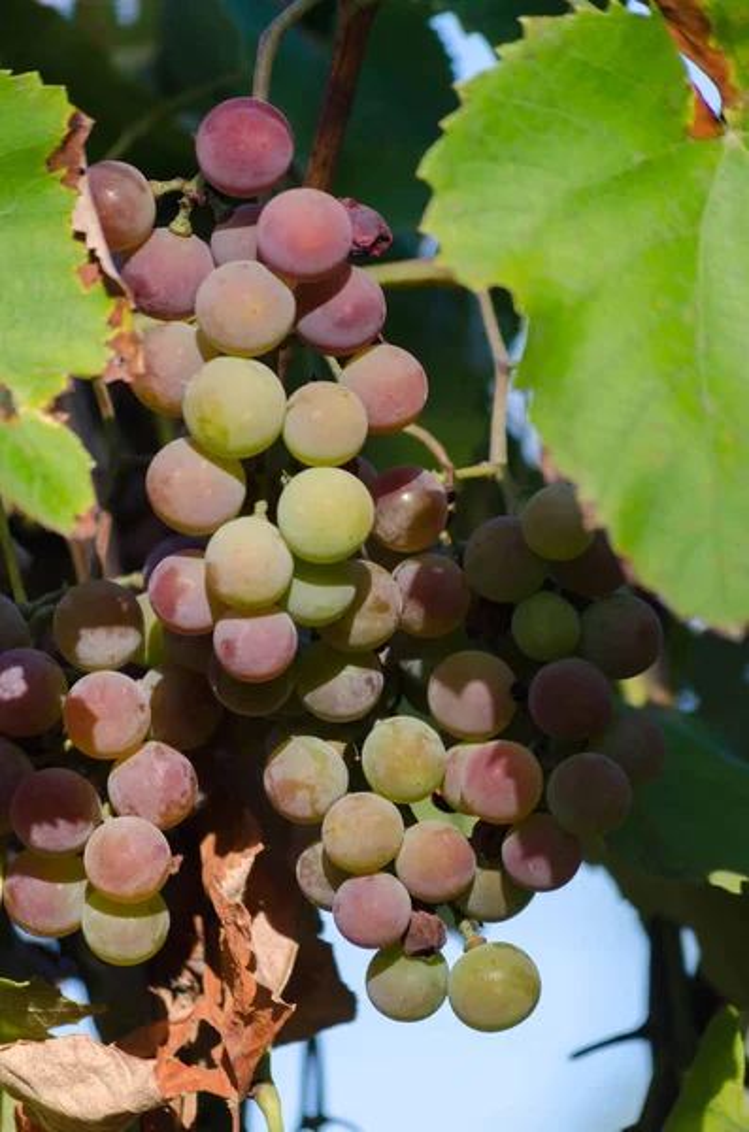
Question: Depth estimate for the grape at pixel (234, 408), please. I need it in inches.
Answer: 14.4in

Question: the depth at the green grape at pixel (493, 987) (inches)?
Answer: 15.6in

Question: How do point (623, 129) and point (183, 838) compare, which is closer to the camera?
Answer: point (623, 129)

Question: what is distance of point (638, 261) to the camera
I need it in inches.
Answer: 14.1in

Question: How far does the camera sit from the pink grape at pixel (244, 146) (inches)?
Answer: 14.6in

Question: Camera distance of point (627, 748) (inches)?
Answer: 16.0in

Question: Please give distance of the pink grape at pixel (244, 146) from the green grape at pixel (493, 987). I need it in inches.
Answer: 5.8in

